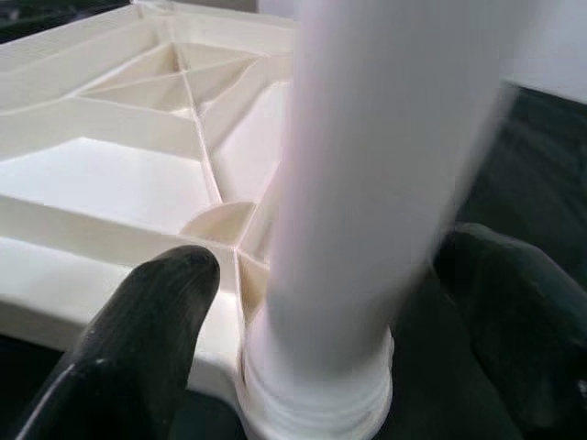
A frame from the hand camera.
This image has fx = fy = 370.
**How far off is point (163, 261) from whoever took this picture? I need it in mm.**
79 mm.

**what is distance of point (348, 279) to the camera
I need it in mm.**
72 mm.

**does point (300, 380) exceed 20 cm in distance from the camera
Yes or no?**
No.

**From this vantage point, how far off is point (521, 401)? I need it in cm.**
6.4 cm.

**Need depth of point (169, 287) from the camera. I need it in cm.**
7.1 cm.

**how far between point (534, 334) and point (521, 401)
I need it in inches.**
0.5 in.

